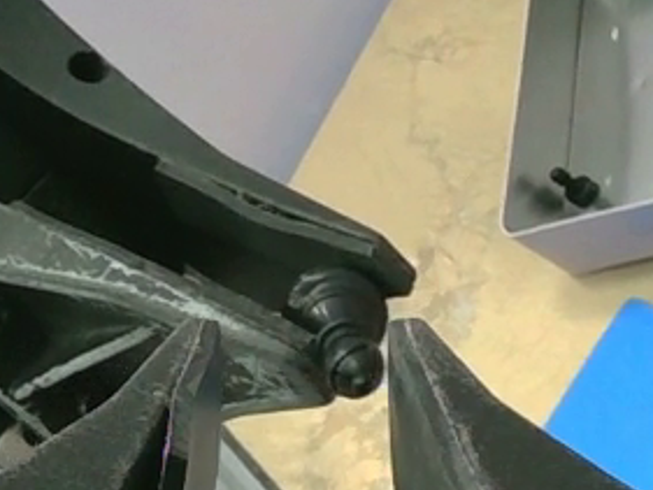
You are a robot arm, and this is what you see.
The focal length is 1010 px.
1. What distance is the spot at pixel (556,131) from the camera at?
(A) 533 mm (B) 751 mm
(A) 533 mm
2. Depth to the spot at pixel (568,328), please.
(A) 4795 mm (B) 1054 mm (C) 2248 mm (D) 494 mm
(D) 494 mm
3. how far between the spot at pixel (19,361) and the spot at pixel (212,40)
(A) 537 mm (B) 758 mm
(A) 537 mm
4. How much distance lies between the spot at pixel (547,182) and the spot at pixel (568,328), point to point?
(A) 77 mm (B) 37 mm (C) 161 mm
(A) 77 mm
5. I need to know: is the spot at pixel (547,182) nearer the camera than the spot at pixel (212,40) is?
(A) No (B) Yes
(B) Yes
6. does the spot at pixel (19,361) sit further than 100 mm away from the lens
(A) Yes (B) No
(A) Yes
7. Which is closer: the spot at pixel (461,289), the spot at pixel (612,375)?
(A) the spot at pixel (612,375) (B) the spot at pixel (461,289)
(A) the spot at pixel (612,375)
